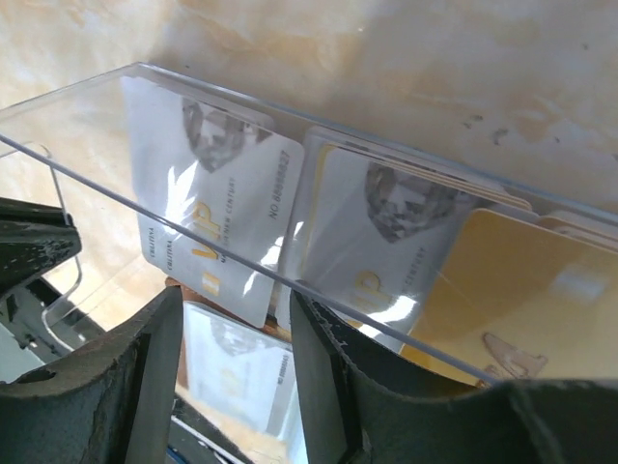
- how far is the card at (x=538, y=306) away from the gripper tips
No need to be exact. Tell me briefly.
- Roughly 9 cm.
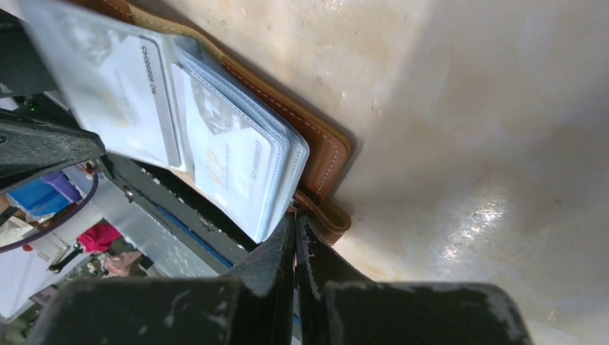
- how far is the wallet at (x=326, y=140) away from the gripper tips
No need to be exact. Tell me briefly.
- Roughly 5 cm.
